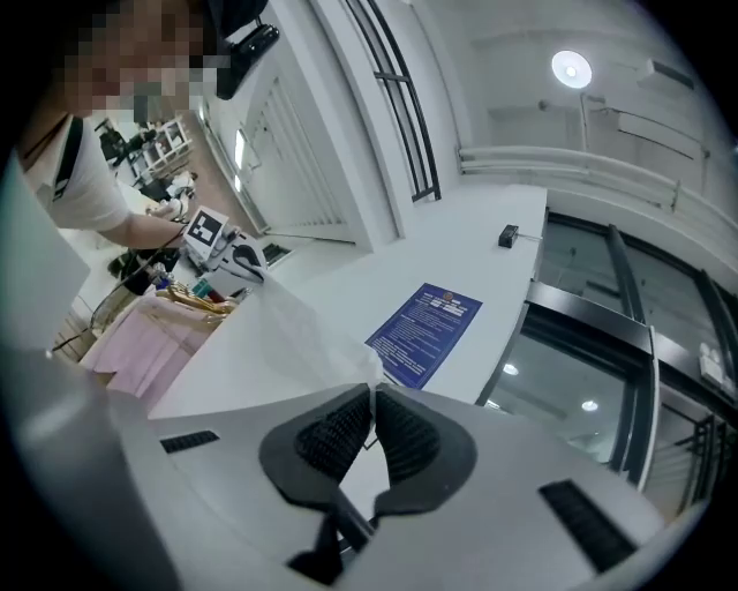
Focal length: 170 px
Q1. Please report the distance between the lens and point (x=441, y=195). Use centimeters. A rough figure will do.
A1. About 201 centimeters

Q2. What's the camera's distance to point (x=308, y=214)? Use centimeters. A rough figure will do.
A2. About 243 centimeters

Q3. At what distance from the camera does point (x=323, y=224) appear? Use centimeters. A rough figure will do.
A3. About 230 centimeters

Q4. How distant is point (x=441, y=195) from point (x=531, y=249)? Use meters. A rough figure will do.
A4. About 1.64 meters

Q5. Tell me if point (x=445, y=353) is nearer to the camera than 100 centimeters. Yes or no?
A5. Yes

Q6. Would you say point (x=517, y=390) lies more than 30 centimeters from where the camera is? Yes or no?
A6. Yes

